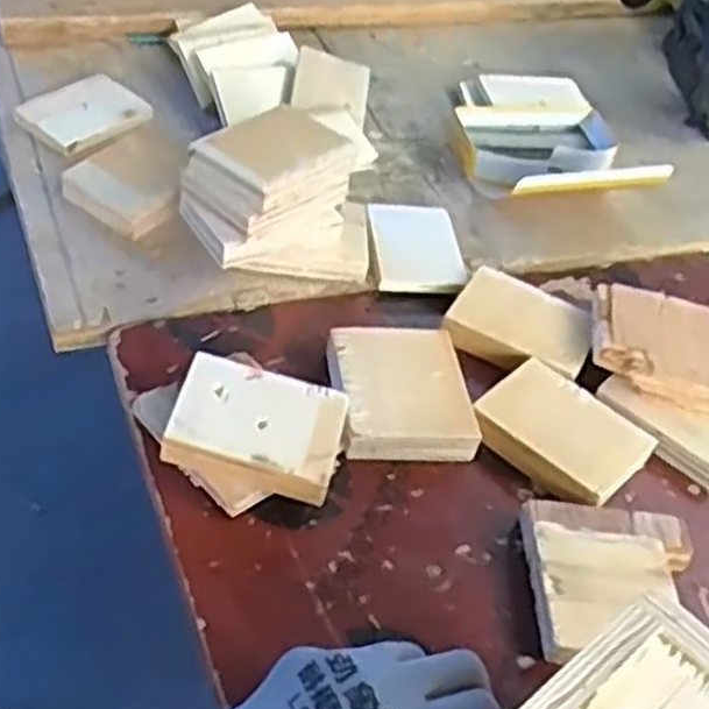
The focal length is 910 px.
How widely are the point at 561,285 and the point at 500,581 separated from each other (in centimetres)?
26.7

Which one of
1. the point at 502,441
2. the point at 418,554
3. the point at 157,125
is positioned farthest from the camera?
the point at 157,125

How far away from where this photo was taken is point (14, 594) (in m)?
1.22

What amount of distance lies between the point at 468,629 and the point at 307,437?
0.423ft

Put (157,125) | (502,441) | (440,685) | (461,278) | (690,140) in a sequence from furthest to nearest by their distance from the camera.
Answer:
(690,140)
(157,125)
(461,278)
(502,441)
(440,685)

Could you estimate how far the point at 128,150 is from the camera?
0.68 m

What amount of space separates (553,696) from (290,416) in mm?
210

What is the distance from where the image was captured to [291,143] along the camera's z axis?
60.0 cm

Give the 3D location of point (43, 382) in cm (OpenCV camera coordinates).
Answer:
(-46.3, 4.1, 131.8)

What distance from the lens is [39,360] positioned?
1340 millimetres

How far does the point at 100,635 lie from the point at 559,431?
0.90 m

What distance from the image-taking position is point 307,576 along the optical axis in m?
0.47

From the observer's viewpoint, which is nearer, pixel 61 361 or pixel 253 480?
pixel 253 480

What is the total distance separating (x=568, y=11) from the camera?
0.98 m

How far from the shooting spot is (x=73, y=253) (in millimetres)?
612

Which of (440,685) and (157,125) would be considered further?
(157,125)

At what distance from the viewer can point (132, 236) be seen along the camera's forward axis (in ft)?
2.08

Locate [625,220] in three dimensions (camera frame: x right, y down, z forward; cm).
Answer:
(20.4, -10.0, 73.4)

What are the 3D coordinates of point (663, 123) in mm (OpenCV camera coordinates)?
(269, -201, 862)

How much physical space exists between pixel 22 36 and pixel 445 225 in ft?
1.32

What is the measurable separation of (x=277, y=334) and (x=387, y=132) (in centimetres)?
26.8

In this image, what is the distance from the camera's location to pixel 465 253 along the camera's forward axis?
67.8 cm

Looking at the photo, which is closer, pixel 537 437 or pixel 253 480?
pixel 253 480
